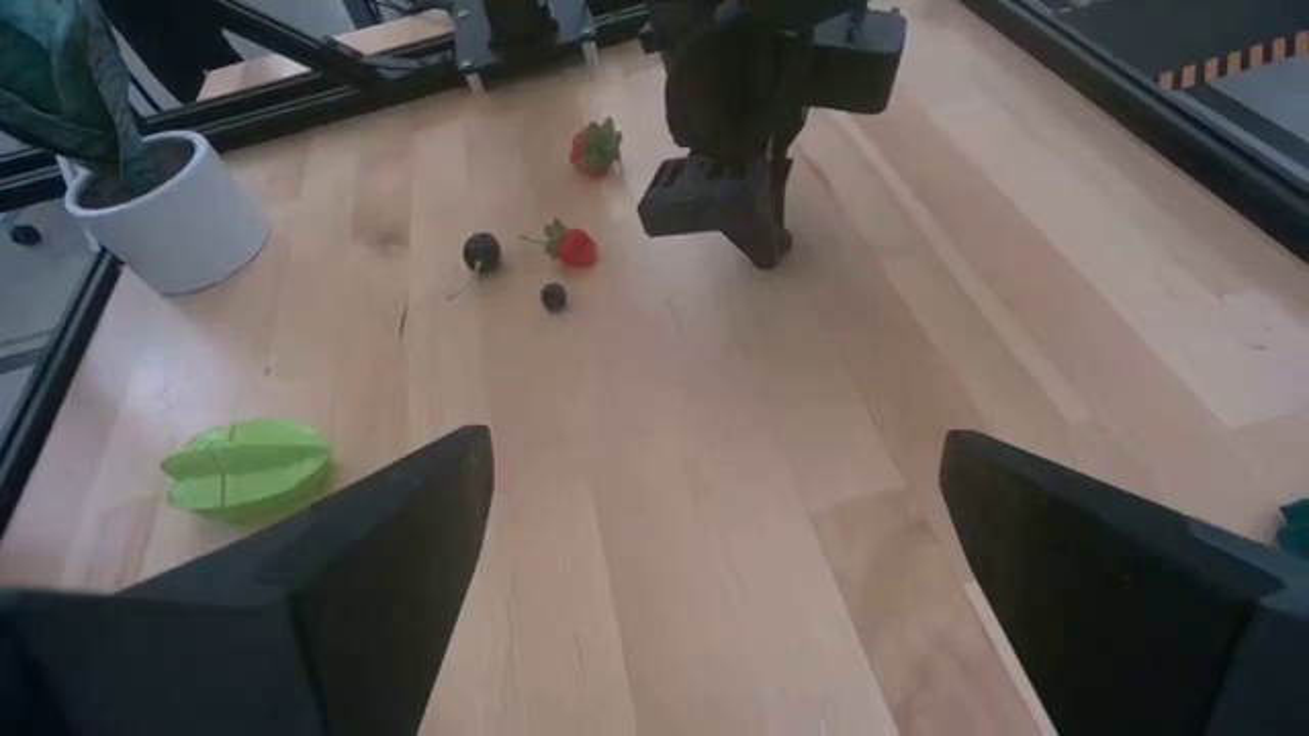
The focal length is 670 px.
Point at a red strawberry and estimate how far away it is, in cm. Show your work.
Location: (598, 142)
Opposite edges: (596, 123), (596, 176)
Size in the image = 176 - 123 = 53 px
Actual size ≈ 3.6 cm
Depth = focal length · actual size / size in the image = 670 · 3.6 / 53 = 45.5 cm
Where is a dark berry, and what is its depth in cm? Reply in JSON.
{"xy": [483, 246], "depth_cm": 42.8}
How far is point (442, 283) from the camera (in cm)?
43.7
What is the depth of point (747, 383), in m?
0.35
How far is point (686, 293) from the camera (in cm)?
39.7
